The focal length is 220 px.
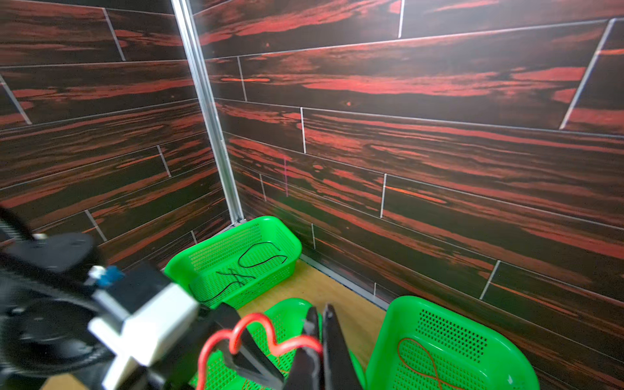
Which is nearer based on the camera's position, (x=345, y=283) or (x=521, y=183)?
(x=521, y=183)

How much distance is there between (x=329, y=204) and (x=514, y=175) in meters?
0.39

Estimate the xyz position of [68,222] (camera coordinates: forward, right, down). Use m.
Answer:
(0.604, -0.697, 0.079)

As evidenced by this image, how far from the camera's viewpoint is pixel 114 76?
0.60 m

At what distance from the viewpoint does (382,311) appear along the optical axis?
23.90 inches

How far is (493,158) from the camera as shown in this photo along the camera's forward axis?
343 millimetres

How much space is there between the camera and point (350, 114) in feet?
1.51

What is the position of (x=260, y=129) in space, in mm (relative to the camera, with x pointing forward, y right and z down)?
(672, -178, -182)

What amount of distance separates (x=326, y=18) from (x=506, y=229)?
1.576ft

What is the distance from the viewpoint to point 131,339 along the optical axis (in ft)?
0.42

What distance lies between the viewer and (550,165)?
308 mm

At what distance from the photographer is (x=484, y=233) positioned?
0.40 m

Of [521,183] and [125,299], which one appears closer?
[125,299]

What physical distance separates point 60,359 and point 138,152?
26.12 inches

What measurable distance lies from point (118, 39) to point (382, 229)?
847mm

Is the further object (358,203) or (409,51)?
(358,203)

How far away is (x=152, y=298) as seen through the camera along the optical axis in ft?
0.45
